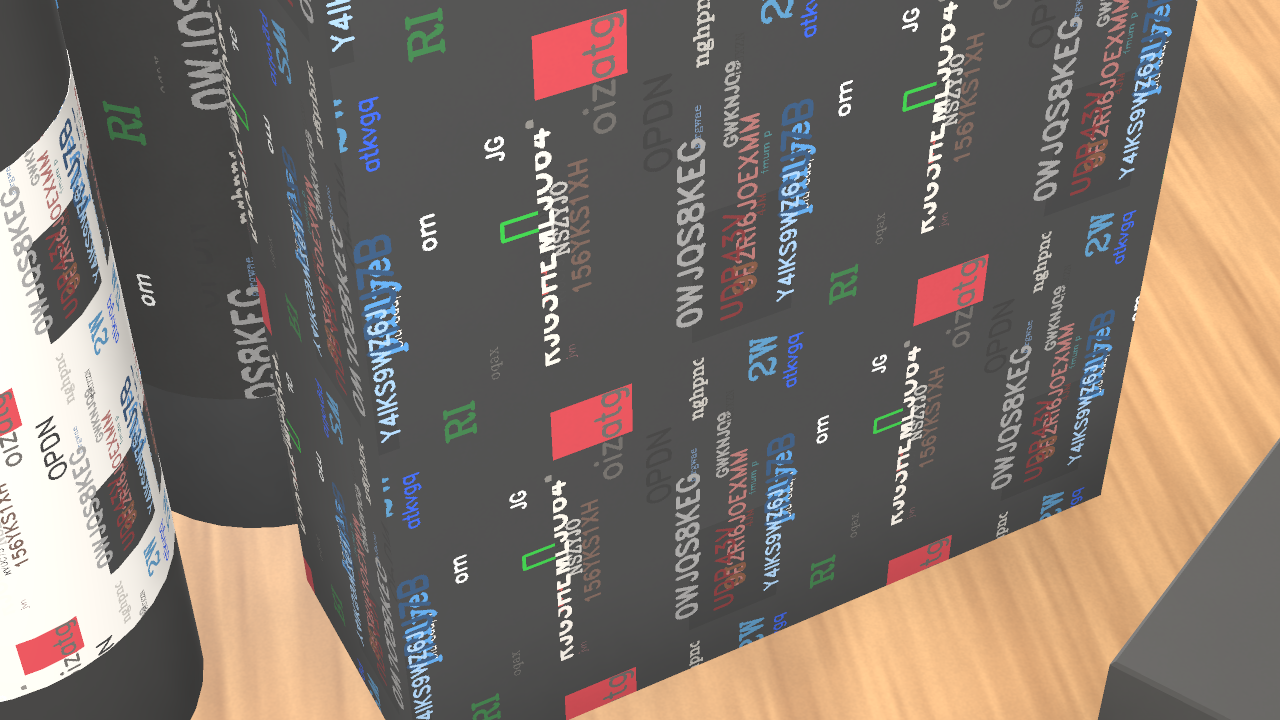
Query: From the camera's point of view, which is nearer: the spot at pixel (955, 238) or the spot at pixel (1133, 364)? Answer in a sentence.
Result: Of the spot at pixel (955, 238) and the spot at pixel (1133, 364), nearest the camera position is the spot at pixel (955, 238).
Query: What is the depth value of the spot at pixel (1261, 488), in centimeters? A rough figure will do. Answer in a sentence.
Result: From the viewpoint of this photo, the spot at pixel (1261, 488) is 44 cm away.
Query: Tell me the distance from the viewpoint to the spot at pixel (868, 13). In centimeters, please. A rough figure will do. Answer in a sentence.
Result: Relative to the camera, the spot at pixel (868, 13) sits at a depth of 35 cm.
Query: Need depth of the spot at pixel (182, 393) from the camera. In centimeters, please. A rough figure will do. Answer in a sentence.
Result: The spot at pixel (182, 393) lies at roughly 45 cm from the camera.
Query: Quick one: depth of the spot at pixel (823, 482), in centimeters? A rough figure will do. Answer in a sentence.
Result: The photo places the spot at pixel (823, 482) at a depth of 42 cm.
